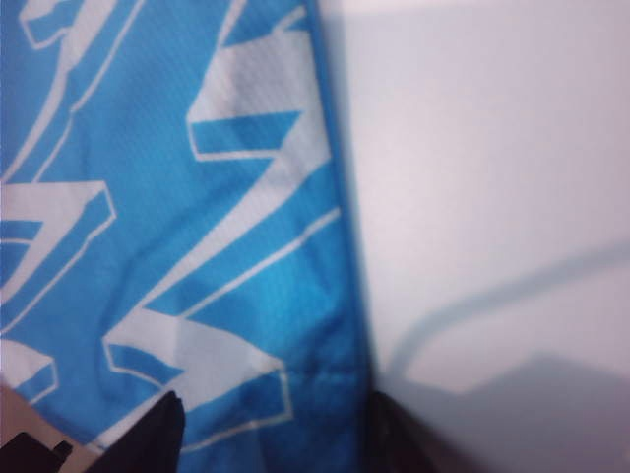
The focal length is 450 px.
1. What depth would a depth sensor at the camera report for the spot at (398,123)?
Approximately 3.8 inches.
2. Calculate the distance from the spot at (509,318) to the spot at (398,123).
Approximately 1.8 inches.
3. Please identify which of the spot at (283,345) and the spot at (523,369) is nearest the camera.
The spot at (523,369).
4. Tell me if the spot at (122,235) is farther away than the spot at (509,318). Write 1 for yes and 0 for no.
1
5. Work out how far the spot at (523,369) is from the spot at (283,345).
Approximately 2.2 inches.
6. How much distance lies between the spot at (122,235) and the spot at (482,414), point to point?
Approximately 4.9 inches.
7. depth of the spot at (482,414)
Approximately 3.8 inches.
